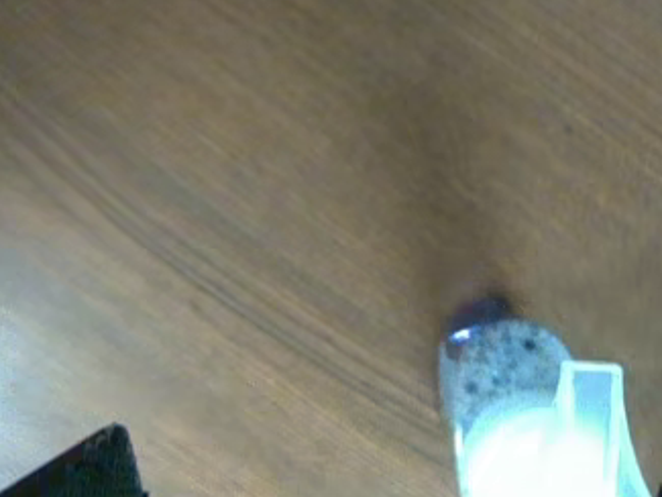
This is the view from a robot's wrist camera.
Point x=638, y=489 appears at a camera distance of 14.4 cm.
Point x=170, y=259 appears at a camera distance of 32.5 cm.
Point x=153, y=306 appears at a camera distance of 32.6 cm.
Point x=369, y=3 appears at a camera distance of 31.7 cm.
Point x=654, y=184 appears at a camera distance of 29.9 cm.
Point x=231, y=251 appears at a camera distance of 32.2 cm.
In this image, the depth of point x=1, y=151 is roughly 33.6 cm.
